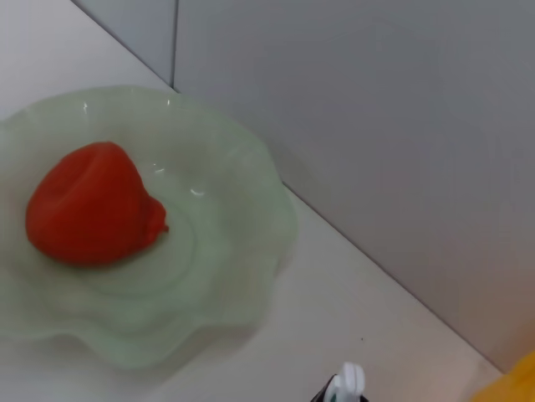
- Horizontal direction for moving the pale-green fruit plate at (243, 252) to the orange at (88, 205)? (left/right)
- Left.
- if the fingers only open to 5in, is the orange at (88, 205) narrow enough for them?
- Yes.
